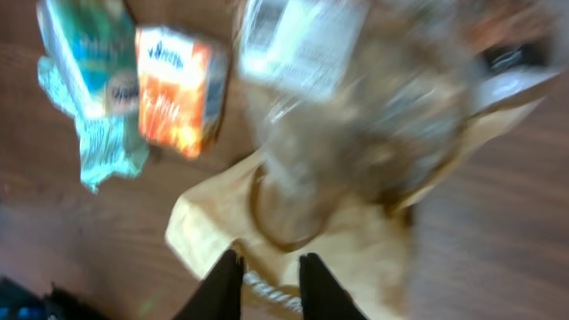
Find the distance between the point at (x=509, y=166) and the camera.
Answer: approximately 16 cm
What's the camera depth reading for the point at (x=223, y=95)?
Answer: approximately 21 cm
Estimate the depth separation of the point at (x=124, y=147) relative to the point at (x=441, y=265).
Answer: approximately 3 cm
how far apart the point at (x=124, y=147) and the point at (x=509, y=166)
Answer: approximately 24 cm
How far is the point at (x=223, y=95) located from the point at (x=160, y=104)?
Answer: approximately 4 cm
What's the camera depth reading for the point at (x=307, y=197)?
Answer: approximately 17 cm
